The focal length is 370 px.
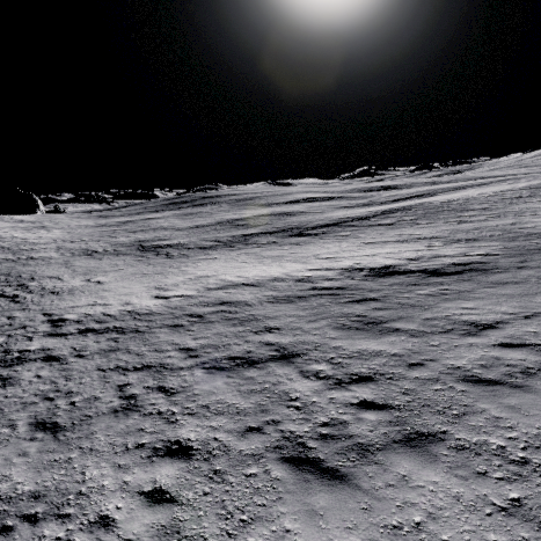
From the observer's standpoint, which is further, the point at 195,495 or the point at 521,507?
the point at 195,495

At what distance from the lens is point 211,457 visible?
20.4 ft

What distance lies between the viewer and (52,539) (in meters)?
4.81

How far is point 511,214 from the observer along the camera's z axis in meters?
24.8

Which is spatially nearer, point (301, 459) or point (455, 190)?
point (301, 459)

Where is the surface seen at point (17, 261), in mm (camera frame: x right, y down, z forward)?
(-22719, -801, 31353)

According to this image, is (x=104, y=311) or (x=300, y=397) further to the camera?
(x=104, y=311)

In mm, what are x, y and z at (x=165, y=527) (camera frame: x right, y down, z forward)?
(-1465, 3556, 4882)

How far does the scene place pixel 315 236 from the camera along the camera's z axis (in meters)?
30.5

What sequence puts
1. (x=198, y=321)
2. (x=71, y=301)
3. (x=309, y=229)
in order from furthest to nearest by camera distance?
(x=309, y=229)
(x=71, y=301)
(x=198, y=321)

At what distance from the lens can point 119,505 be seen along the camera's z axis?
5307mm

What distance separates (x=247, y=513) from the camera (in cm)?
502

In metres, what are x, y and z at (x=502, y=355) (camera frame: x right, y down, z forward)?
(5.09, 1.90, 8.68)

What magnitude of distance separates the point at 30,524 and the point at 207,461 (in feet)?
9.02

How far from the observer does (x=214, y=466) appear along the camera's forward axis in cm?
598

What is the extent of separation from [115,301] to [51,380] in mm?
8136

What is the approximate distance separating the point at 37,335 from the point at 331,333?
11389 millimetres

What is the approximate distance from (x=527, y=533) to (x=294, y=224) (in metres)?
35.5

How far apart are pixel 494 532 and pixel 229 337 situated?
8.11 metres

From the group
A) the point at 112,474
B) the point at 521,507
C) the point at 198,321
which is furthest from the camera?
the point at 198,321

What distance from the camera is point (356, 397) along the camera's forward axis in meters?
7.54

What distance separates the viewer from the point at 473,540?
4442 mm

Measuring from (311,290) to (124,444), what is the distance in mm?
10632
